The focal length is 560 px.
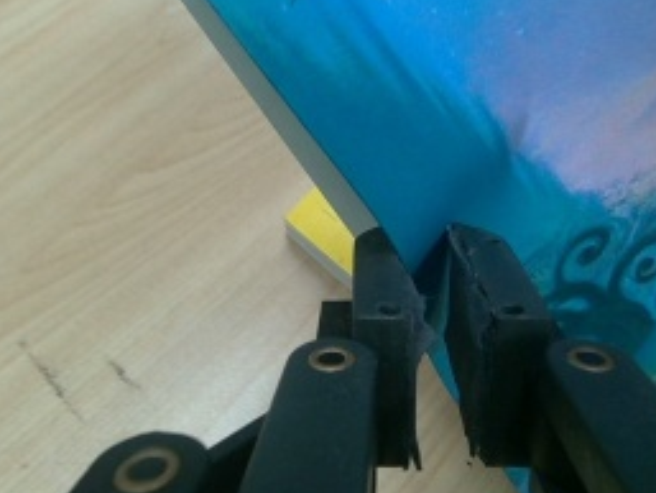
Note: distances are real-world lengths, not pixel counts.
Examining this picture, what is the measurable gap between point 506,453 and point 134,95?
9.89 inches

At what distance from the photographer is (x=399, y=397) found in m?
0.076

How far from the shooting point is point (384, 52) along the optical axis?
0.307ft

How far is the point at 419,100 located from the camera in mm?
96

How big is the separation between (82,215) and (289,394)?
21.4cm

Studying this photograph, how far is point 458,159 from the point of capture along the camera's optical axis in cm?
9.9

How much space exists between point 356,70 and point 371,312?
0.042 meters

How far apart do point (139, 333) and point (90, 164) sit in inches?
3.33

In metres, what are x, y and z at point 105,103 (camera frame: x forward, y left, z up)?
(0.272, 0.106, 0.068)

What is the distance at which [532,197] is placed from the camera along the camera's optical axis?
10.8cm

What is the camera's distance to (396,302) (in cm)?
7.9

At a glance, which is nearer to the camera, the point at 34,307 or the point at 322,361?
the point at 322,361

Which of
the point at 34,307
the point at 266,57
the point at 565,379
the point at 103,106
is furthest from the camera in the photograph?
the point at 103,106

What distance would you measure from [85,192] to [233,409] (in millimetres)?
118

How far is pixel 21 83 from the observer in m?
0.278

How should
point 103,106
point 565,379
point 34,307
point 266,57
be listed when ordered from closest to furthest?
point 565,379, point 266,57, point 34,307, point 103,106

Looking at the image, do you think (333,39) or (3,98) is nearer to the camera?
(333,39)

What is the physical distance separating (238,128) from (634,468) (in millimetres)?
239

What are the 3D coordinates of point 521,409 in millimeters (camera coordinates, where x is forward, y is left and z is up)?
(72, -26, -22)

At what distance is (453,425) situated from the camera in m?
0.211

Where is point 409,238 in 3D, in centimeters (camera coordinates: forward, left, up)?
(10.0, -1.5, 0.1)

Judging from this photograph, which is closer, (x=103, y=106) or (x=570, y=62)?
(x=570, y=62)

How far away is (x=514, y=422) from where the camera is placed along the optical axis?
0.239 feet
